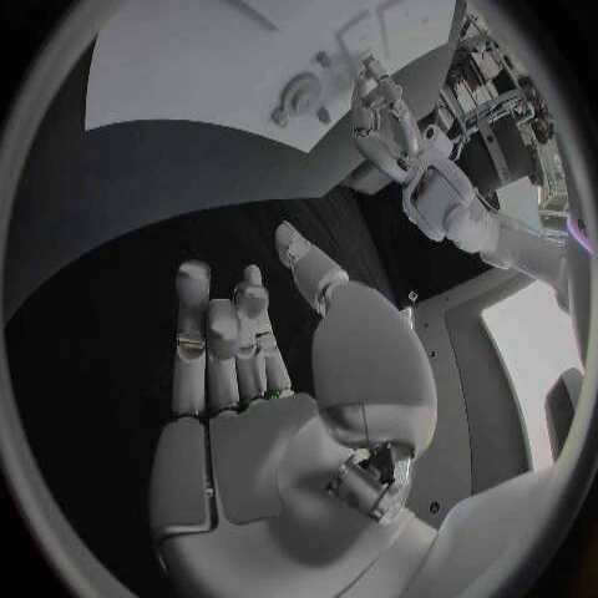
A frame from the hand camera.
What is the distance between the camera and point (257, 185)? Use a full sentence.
From the lens, point (257, 185) is about 35.5 cm away.
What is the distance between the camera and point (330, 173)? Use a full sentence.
From the lens, point (330, 173) is about 57.2 cm away.
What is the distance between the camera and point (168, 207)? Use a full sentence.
From the lens, point (168, 207) is about 21.4 cm away.
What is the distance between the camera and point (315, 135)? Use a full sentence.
From the lens, point (315, 135) is about 29.0 cm away.
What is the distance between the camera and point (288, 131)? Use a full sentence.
From the lens, point (288, 131) is about 24.0 cm away.
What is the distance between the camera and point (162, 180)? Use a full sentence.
From the lens, point (162, 180) is about 16.3 cm away.
